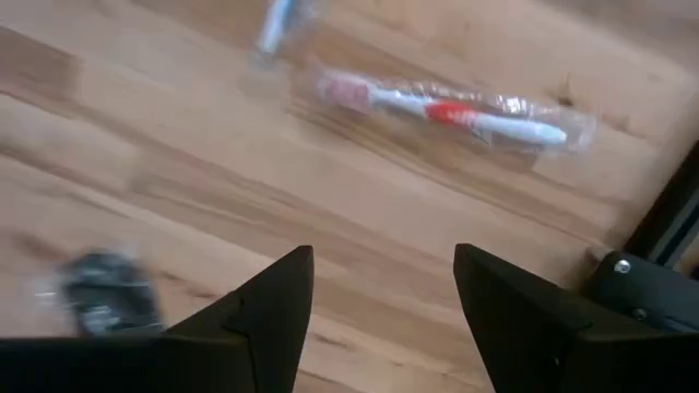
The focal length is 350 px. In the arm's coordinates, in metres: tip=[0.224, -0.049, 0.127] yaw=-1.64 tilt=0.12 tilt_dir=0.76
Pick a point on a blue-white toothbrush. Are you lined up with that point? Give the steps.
Blue-white toothbrush: at (277, 22)
Spot straight below the gripper: (389, 167)
Offset right in the image ≈ -0.072 m
Offset up in the image ≈ 0.092 m
Image right, in the arm's axes = (cos(yaw), sin(yaw)) = (cos(-1.64), sin(-1.64)) = (-0.069, -0.998)
Image up, in the arm's axes = (-sin(yaw), cos(yaw)) = (0.998, -0.069)
Move = offset right × image right + offset up × image up = -0.072 × (-0.069, -0.998) + 0.092 × (0.998, -0.069) = (0.097, 0.066) m
New position = tip + move = (0.224, -0.049) + (0.097, 0.066) = (0.321, 0.017) m
Distance to move = √(0.097² + 0.066²) = 0.117 m
Lined up (within 0.02 m)? 0.117 ≥ 0.02, so no
